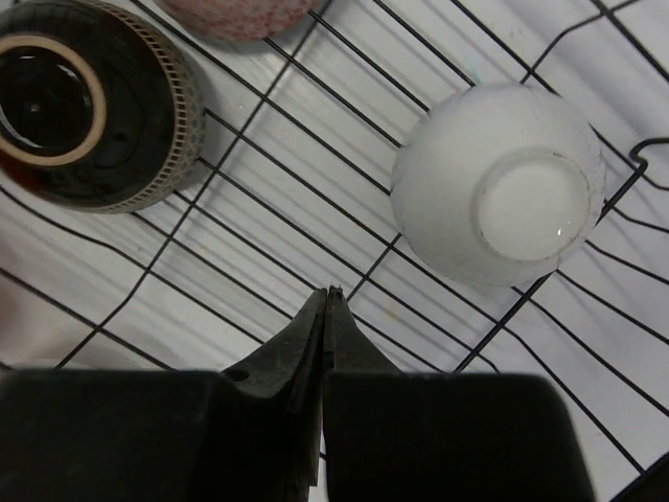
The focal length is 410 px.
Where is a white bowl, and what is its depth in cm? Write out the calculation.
Location: (498, 188)
Edges: (392, 185), (604, 185)
Size in the image = 604 − 392 = 212 px
Physical size ≈ 10.7 cm
Distance = focal length × physical size ÷ size in the image = 410 × 10.7 ÷ 212 = 20.7 cm
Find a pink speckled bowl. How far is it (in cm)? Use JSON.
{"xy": [231, 20], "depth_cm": 20.4}
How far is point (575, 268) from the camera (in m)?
0.298
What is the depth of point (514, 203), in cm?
19.3
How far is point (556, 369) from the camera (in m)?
0.323
